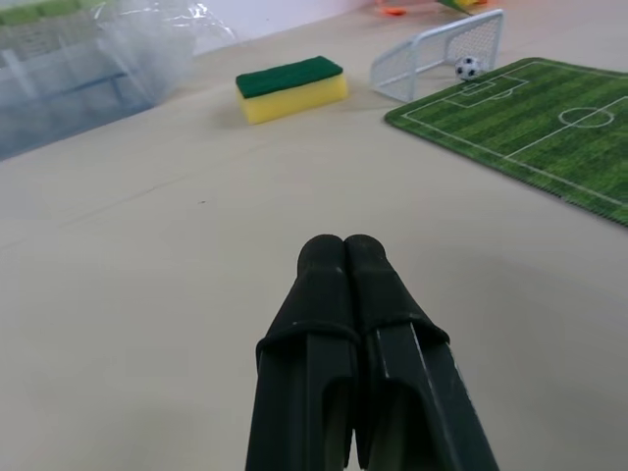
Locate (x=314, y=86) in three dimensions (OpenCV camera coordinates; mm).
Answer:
(0, -145, 372)

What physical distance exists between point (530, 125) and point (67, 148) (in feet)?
1.460

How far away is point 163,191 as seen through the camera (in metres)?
0.298

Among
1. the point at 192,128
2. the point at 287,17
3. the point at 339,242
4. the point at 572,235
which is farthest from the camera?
the point at 287,17

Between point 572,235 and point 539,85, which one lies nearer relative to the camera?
point 572,235

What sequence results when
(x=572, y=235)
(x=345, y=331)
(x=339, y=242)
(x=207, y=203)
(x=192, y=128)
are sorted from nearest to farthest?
1. (x=345, y=331)
2. (x=339, y=242)
3. (x=572, y=235)
4. (x=207, y=203)
5. (x=192, y=128)

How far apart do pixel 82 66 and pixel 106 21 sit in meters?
0.055

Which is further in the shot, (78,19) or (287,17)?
(287,17)

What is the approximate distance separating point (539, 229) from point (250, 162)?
0.212m

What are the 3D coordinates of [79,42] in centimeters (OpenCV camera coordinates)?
(-25.1, -20.9, 40.9)

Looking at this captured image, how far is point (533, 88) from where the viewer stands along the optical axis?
0.339m

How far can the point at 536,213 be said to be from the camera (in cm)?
21.2

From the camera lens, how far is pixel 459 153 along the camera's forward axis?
0.274 metres

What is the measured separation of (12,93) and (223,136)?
234mm

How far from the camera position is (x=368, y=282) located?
0.075 metres

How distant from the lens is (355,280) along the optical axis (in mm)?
77

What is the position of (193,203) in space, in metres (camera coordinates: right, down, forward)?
(-0.086, -0.024, 0.277)

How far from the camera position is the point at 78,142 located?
0.421 meters

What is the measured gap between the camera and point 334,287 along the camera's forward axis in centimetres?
7.2

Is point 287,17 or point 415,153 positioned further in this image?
point 287,17

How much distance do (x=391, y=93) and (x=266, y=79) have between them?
12.6cm

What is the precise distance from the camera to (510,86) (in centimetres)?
34.8

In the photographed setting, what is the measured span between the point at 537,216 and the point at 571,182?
4.2 cm
